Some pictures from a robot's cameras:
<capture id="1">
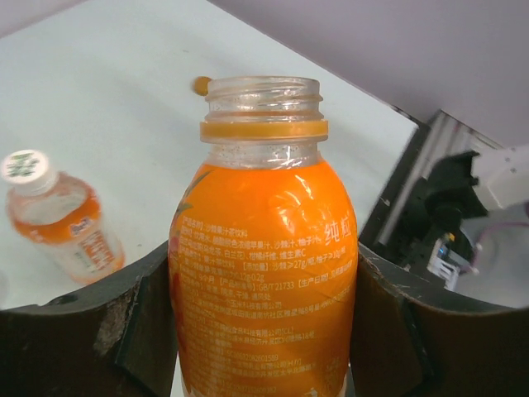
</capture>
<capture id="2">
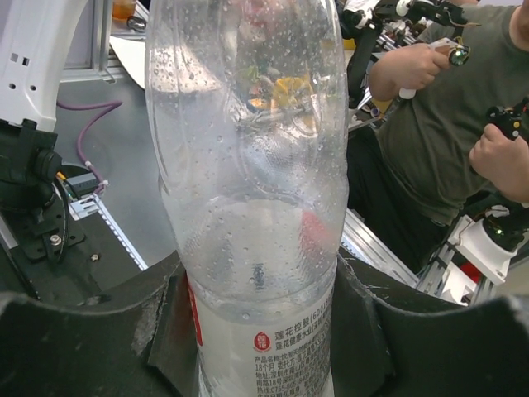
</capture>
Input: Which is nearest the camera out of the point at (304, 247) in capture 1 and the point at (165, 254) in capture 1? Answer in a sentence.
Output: Of the two, the point at (304, 247) in capture 1 and the point at (165, 254) in capture 1, the one nearest the camera is the point at (304, 247) in capture 1.
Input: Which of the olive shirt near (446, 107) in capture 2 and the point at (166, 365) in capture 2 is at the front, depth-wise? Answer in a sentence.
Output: In the depth comparison of the olive shirt near (446, 107) in capture 2 and the point at (166, 365) in capture 2, the closer one is the point at (166, 365) in capture 2.
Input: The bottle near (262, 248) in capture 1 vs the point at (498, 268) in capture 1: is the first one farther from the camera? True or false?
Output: false
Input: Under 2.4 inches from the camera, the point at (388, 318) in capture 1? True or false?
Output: true
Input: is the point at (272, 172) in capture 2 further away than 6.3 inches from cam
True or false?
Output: false
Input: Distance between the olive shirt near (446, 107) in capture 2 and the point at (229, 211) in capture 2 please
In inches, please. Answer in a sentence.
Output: Going straight from the olive shirt near (446, 107) in capture 2 to the point at (229, 211) in capture 2 covers 35.8 inches.
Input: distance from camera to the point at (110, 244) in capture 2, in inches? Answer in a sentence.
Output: Relative to the camera, the point at (110, 244) in capture 2 sits at a depth of 18.1 inches.
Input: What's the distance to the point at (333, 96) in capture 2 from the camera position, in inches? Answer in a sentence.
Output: The distance from the camera to the point at (333, 96) in capture 2 is 3.4 inches.
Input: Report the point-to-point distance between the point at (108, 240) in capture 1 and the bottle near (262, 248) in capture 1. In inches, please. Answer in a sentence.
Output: The distance separating the point at (108, 240) in capture 1 and the bottle near (262, 248) in capture 1 is roughly 11.9 inches.
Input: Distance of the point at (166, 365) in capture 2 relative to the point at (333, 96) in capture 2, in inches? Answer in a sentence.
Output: As the crow flies, the point at (333, 96) in capture 2 to the point at (166, 365) in capture 2 is 3.3 inches.
